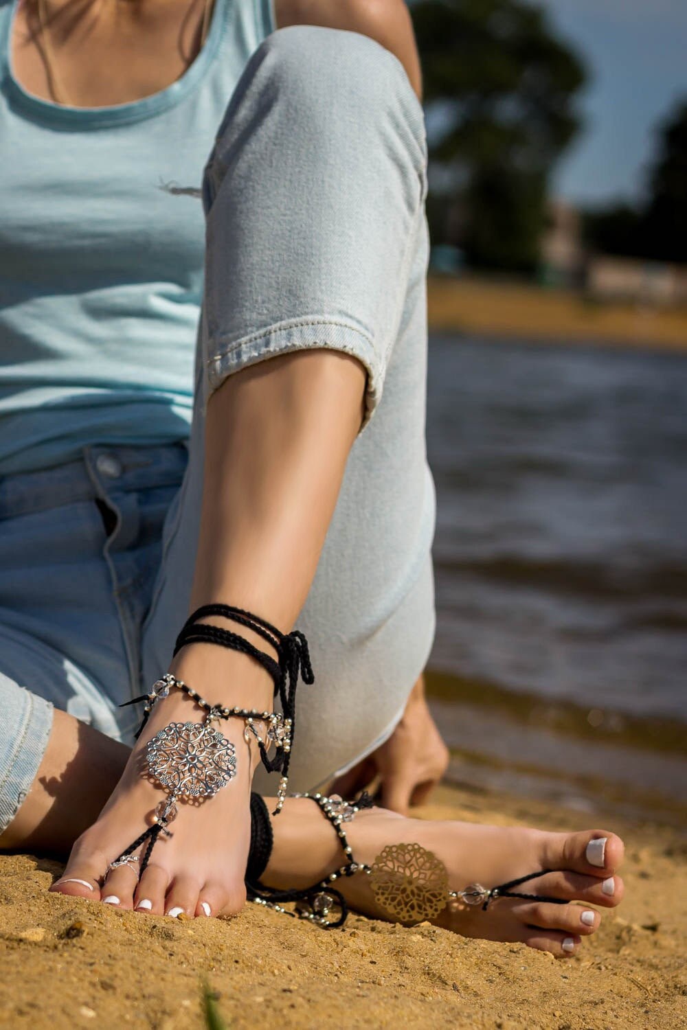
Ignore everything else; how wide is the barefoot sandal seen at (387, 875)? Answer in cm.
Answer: About 8 centimetres.
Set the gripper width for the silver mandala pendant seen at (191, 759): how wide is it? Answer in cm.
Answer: Around 5 centimetres across.
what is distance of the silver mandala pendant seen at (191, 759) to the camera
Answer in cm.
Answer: Approximately 93 centimetres.
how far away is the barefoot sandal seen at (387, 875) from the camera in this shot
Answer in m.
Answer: Looks like 1.06 metres.
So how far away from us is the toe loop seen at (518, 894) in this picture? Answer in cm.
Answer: I'd say 106 centimetres.
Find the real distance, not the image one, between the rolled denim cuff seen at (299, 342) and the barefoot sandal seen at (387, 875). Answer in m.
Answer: Somewhere around 0.32 metres.
